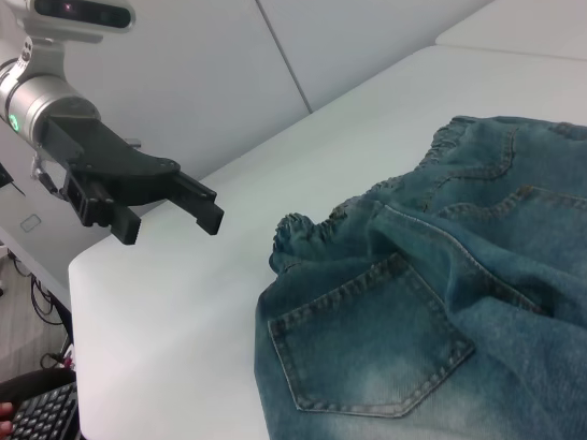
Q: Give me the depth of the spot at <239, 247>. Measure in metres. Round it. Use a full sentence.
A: From the viewpoint of this photo, the spot at <239, 247> is 0.70 metres away.
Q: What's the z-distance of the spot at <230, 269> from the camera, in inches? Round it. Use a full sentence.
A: The range from the camera to the spot at <230, 269> is 26 inches.
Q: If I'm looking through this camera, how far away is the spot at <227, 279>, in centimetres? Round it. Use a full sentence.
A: From the viewpoint of this photo, the spot at <227, 279> is 65 centimetres away.
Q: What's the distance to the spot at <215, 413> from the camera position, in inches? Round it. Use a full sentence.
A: The camera is separated from the spot at <215, 413> by 19 inches.
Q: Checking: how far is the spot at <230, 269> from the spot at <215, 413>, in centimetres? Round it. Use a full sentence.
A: The straight-line distance between the spot at <230, 269> and the spot at <215, 413> is 20 centimetres.
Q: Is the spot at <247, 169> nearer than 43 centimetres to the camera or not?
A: no
